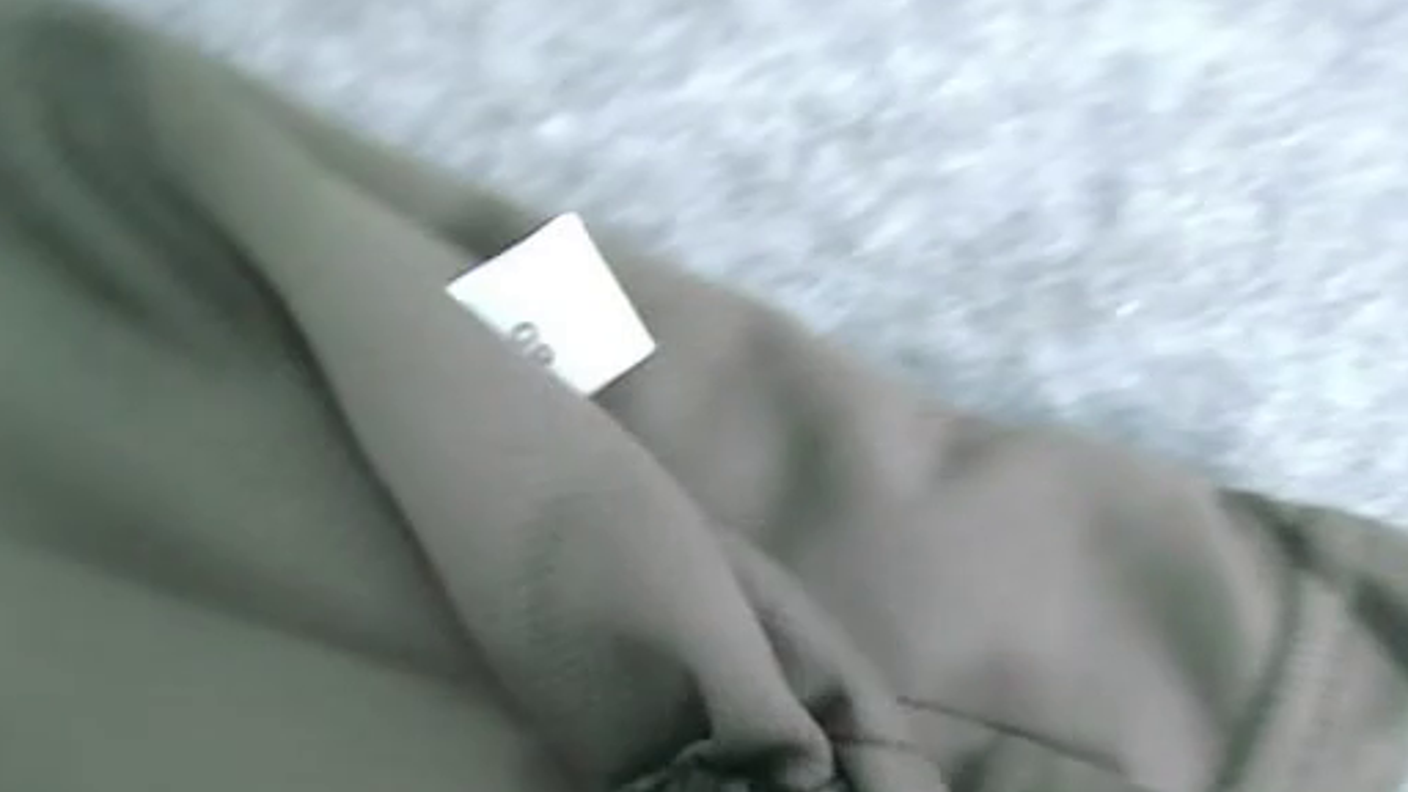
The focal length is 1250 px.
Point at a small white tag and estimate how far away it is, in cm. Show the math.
Pixel: (551, 295)
Edge pixels: (510, 249), (596, 390)
Apparent size = sqrt((596 - 510)^2 + (390 - 249)^2) = 165 px
Real size: about 1.8 cm
Depth = focal length * real size / apparent size = 1250 * 1.8 / 165 = 13.6 cm
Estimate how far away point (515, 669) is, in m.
0.137
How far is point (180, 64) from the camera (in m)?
0.137
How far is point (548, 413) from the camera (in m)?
0.135
